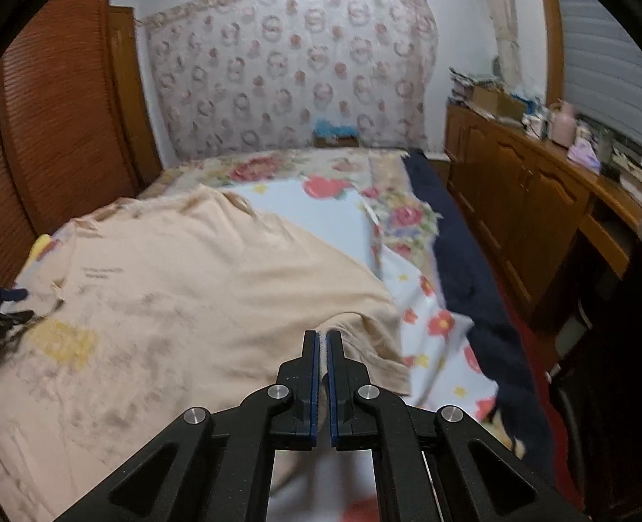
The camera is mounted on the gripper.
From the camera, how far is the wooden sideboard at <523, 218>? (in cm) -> 95.4 centimetres
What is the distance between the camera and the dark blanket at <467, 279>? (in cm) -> 52.0 centimetres
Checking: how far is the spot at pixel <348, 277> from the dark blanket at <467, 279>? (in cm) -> 44.3 centimetres
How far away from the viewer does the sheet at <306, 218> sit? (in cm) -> 26.7 centimetres
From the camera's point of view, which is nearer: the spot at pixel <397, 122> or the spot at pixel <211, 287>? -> the spot at pixel <211, 287>
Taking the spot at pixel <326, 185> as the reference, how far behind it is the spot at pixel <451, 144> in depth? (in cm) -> 135.9 centimetres
